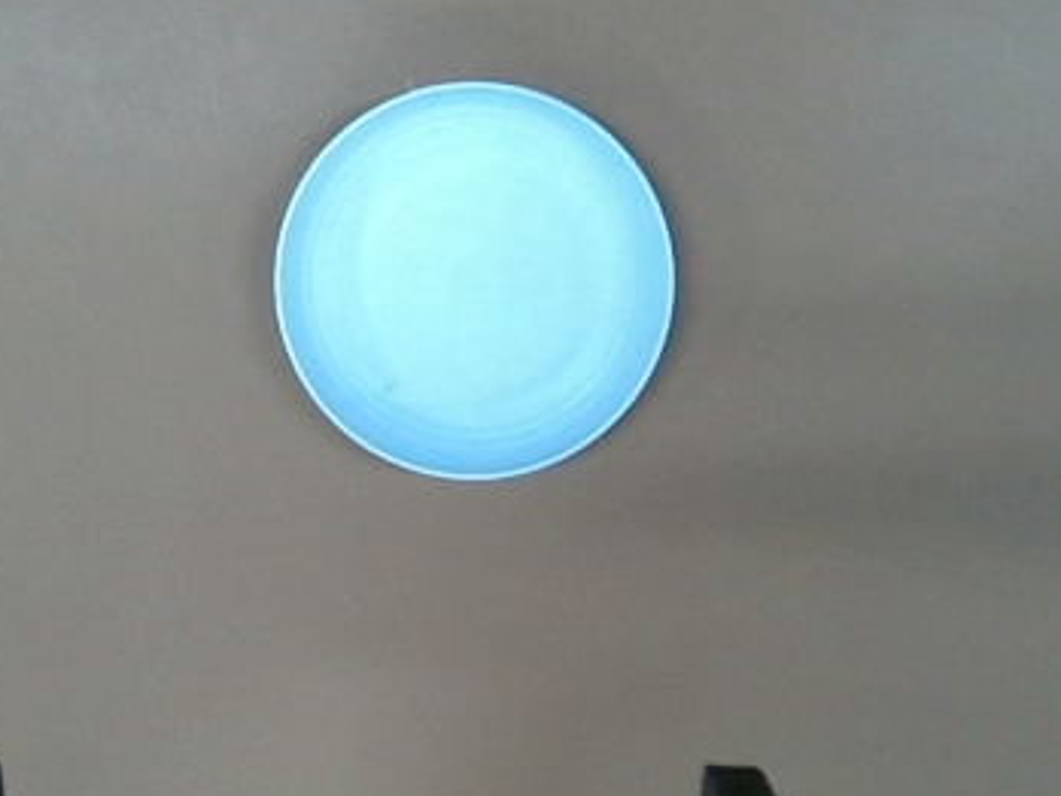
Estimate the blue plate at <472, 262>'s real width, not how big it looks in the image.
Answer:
19.8 centimeters.
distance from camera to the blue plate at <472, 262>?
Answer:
60.8 centimeters.
